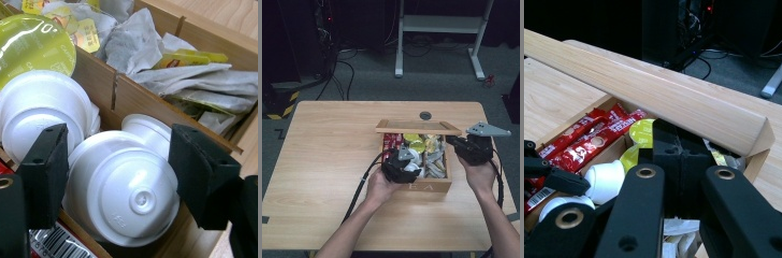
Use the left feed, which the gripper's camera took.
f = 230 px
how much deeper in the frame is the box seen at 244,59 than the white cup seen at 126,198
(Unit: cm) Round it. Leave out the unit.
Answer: 7
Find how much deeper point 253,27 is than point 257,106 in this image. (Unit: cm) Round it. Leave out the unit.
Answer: 16
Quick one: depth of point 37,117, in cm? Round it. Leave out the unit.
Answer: 10
